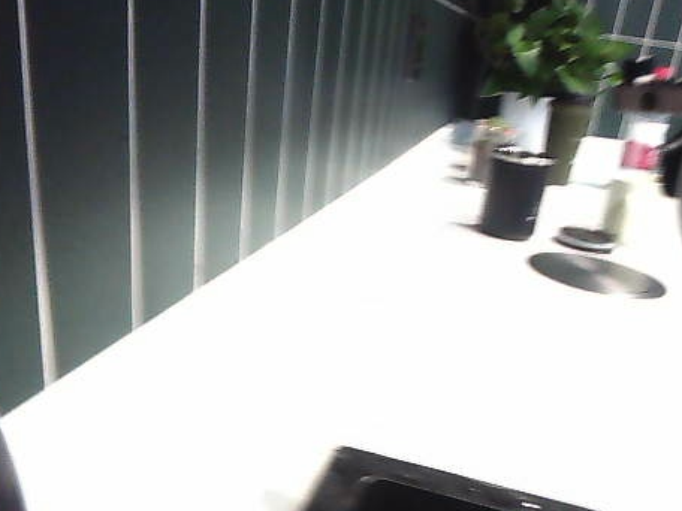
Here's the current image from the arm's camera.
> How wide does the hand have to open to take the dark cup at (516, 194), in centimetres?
Close to 7.3 centimetres.
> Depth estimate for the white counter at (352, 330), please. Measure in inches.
22.7 inches.
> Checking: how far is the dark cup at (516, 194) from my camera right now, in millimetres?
877 millimetres.
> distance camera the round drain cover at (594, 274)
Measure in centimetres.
Estimated at 80.4 centimetres.
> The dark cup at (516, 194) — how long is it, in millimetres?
Approximately 117 millimetres.
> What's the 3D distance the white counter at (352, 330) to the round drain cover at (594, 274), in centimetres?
Straight line: 37.4 centimetres.
